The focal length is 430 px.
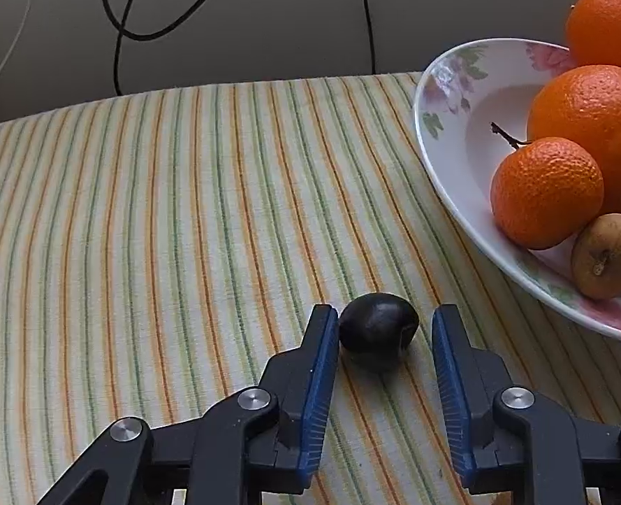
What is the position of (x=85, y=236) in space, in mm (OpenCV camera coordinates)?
(-90, -4, 154)

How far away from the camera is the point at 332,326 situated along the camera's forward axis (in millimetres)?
114

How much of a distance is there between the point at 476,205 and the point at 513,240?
0.67 inches

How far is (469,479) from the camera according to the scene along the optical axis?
67mm

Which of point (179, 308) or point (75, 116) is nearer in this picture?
point (179, 308)

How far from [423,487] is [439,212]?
0.103 m

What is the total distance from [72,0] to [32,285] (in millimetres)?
245

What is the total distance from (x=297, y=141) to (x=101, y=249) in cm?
9.5

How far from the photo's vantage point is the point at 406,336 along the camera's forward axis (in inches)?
4.75

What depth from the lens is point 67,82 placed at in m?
0.313

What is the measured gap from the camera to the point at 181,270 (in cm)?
14.7

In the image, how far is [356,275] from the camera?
148mm

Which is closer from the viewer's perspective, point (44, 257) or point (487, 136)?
point (44, 257)

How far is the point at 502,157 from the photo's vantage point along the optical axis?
170 mm

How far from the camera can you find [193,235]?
0.155m

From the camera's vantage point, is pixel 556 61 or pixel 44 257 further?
pixel 556 61

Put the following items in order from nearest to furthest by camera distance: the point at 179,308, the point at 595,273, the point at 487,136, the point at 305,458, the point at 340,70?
the point at 305,458, the point at 595,273, the point at 179,308, the point at 487,136, the point at 340,70

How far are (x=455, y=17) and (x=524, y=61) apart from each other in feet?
0.647

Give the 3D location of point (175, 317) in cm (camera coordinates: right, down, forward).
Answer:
(-4.5, 2.2, 13.8)

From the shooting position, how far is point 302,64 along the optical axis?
0.361 metres

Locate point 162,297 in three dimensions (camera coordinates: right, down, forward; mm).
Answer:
(-51, 16, 142)

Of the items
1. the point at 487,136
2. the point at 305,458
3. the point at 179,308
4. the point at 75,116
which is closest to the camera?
the point at 305,458

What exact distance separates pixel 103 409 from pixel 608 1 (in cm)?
26.0
